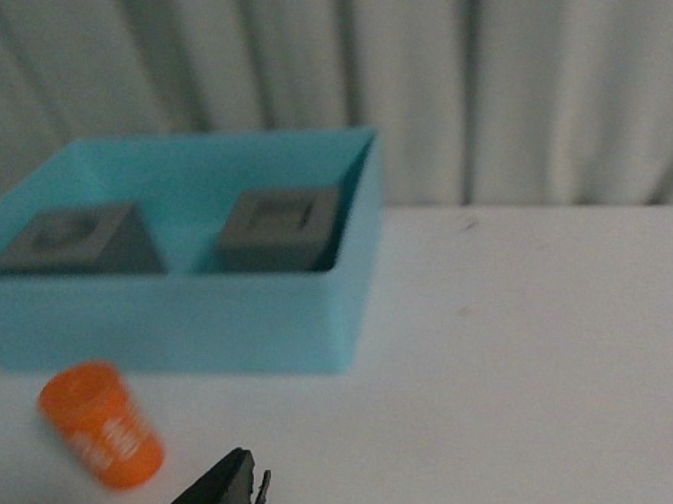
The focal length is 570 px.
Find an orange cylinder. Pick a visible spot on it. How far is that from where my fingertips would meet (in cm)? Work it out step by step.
Where the fingertips would meet: pixel (458, 453), depth ≈ 10.0 cm
Orange cylinder: pixel (89, 405), depth ≈ 33.4 cm
Forward = object depth - fingertip depth = 33.4 - 10.0 = 23.4 cm
Right of the fingertips ≈ -20.0 cm
Down from the fingertips ≈ 2.5 cm
Straight-line distance = √(forward² + right² + down²) = √(23.4² + (-20.0)² + 2.5²) = 30.9 cm
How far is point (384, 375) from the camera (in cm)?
45.2
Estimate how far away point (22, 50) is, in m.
0.539
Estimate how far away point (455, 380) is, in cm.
44.4
